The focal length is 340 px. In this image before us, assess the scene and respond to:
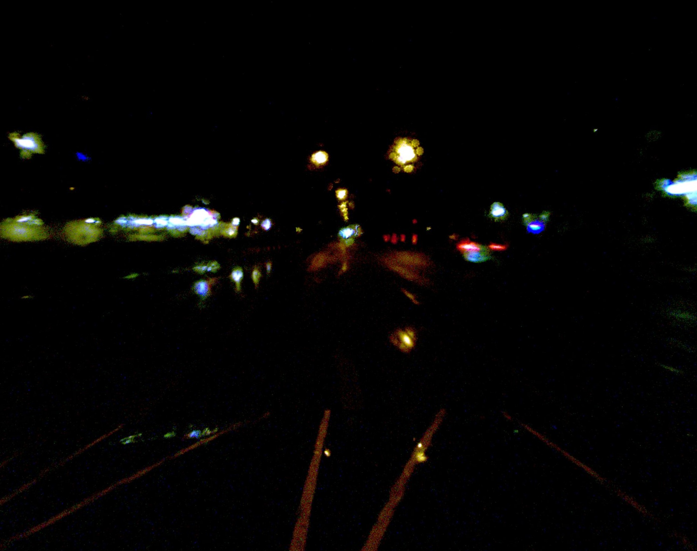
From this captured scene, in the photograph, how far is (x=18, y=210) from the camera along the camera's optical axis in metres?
25.2

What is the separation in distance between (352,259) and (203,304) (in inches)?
702

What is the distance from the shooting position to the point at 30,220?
2626 centimetres

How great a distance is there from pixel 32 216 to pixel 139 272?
16688 millimetres

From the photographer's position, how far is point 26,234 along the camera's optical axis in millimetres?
25914

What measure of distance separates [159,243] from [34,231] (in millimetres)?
9554

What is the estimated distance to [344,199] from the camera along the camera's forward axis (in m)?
62.4

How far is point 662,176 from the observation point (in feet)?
116

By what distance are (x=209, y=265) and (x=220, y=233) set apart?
1997 centimetres

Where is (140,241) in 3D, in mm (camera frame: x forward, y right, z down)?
(33728, -21301, -3452)

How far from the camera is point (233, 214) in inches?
1399

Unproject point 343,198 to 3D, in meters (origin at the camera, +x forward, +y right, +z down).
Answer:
(62.25, -0.78, -14.25)

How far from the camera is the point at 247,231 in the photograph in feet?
106

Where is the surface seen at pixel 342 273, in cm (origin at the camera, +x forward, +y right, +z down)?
(1562, -27, -11)

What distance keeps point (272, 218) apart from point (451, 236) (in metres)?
25.7

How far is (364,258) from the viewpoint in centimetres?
2501

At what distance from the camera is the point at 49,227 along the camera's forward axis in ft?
90.3

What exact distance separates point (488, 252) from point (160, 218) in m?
30.2
